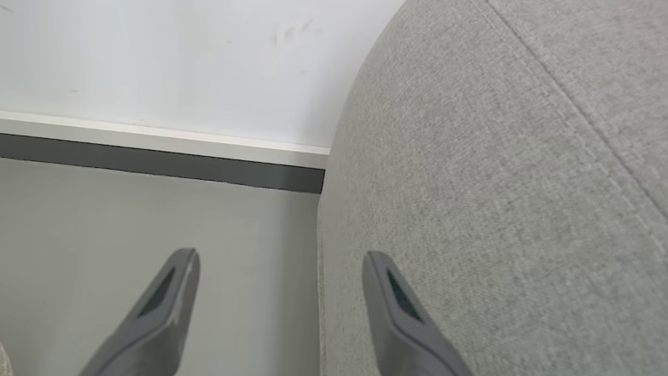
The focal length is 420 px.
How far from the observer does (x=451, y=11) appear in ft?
0.700

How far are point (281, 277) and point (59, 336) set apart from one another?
0.720 feet

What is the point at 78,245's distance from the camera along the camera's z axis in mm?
403

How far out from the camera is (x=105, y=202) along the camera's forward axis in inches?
17.91

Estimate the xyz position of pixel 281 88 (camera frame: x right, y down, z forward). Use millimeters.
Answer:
(-60, -109, 469)

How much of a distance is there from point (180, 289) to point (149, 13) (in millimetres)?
403

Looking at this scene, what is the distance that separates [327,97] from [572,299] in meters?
0.407

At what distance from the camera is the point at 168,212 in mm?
468

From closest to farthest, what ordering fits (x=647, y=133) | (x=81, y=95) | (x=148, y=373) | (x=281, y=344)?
(x=148, y=373) < (x=647, y=133) < (x=281, y=344) < (x=81, y=95)

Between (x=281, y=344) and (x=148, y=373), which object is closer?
(x=148, y=373)

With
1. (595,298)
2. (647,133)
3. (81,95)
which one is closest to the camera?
(595,298)

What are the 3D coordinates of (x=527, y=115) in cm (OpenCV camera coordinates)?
(6.1, -2.3, 14.2)

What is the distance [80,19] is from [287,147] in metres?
0.253

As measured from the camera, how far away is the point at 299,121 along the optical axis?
1.632 feet

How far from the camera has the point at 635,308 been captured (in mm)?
89

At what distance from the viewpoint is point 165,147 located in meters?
0.491

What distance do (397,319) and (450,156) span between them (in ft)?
0.287

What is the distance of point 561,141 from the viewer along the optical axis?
12.8cm

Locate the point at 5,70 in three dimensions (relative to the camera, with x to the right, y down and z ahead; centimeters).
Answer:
(-36.3, -13.3, 43.1)

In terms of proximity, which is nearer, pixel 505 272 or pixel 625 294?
pixel 625 294

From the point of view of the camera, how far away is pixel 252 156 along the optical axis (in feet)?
1.662

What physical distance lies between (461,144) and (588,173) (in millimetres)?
46
